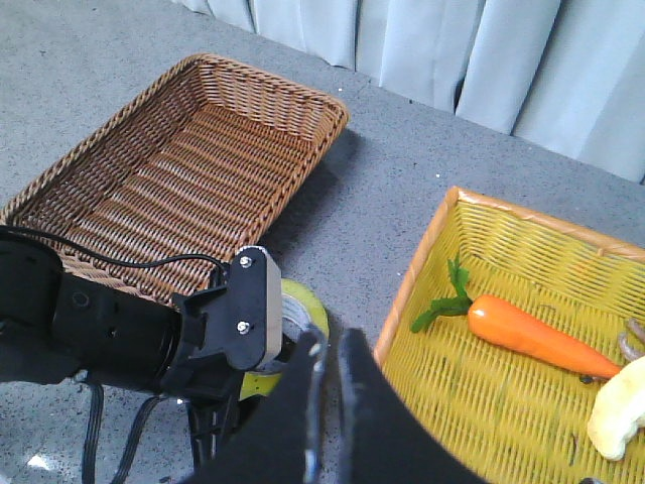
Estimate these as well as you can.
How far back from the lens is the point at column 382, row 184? ~60.1 cm
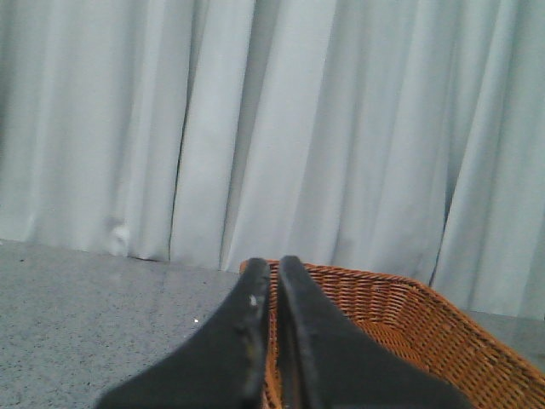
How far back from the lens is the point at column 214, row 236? ~66.3 cm
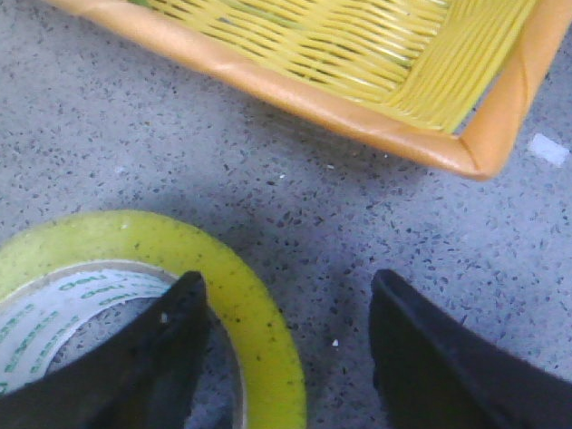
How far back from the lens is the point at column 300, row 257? ~17.4 cm
